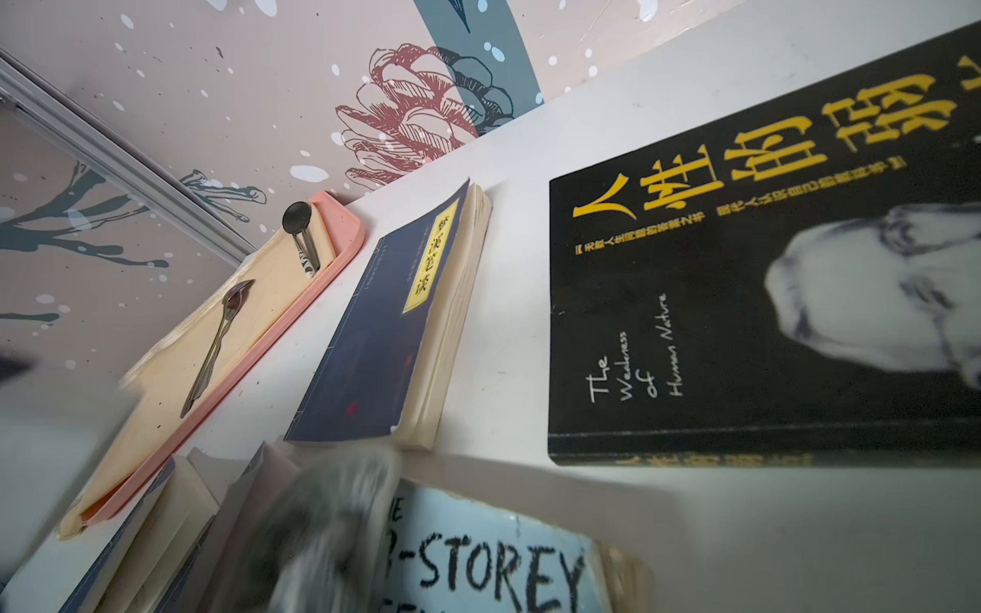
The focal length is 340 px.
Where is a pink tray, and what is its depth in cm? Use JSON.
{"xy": [345, 228], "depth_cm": 40.5}
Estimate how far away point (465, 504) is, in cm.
10.9
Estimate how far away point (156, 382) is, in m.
0.446
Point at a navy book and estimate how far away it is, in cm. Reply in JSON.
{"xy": [352, 403], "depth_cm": 19.3}
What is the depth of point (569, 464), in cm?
12.6
